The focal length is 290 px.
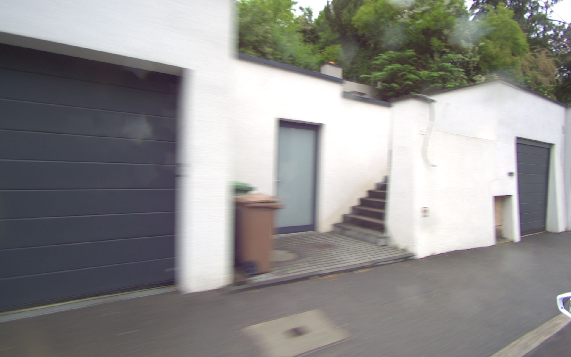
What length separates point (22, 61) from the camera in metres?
2.55

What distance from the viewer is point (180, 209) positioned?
10.2 feet

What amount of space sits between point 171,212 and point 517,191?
27.6ft

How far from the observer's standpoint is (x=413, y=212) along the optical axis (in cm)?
490

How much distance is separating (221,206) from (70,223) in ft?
4.66

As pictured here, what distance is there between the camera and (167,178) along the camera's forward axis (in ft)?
10.4

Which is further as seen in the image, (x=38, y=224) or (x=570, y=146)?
(x=570, y=146)

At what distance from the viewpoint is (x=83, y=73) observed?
2779 millimetres

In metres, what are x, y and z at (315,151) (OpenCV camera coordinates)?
(0.60, -0.59, 6.29)

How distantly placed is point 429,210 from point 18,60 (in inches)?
223

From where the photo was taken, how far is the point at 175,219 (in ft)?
10.6

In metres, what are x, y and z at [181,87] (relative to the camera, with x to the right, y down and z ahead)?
(-1.07, -0.90, 2.96)

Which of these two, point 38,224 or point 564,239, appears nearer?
point 38,224

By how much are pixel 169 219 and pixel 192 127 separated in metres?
1.03

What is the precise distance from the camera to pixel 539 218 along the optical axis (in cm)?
843

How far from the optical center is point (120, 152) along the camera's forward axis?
2.96 metres

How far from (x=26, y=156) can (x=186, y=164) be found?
1338 millimetres

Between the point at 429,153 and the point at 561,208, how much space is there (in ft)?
21.9

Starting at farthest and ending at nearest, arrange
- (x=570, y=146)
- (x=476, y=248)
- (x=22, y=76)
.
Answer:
(x=570, y=146)
(x=476, y=248)
(x=22, y=76)

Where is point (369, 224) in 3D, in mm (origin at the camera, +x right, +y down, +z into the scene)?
(1609, 829, 5754)

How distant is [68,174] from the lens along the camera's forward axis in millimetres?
2734

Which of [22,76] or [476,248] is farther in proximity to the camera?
[476,248]

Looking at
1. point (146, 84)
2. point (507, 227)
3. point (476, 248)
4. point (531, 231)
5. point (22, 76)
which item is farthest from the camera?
point (531, 231)
